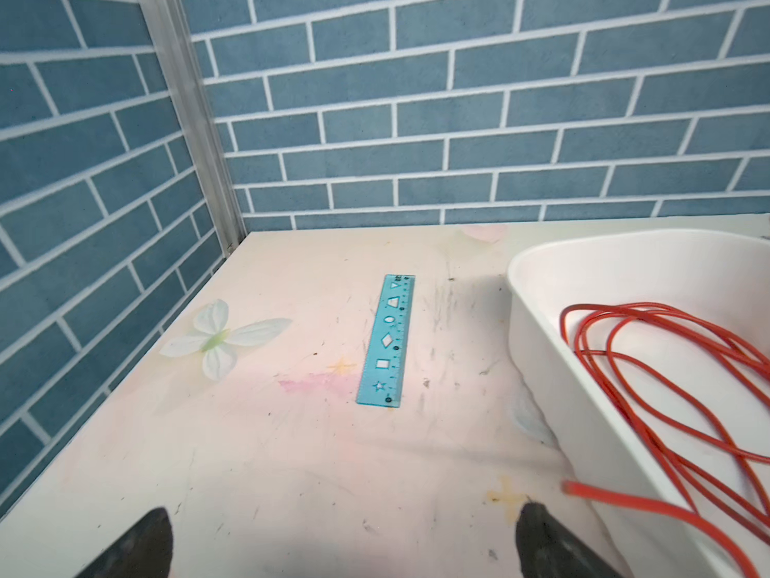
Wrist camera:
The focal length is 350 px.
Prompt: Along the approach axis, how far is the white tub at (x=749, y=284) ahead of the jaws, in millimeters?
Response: 142 mm

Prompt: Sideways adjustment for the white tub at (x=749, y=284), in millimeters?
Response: right: 261 mm

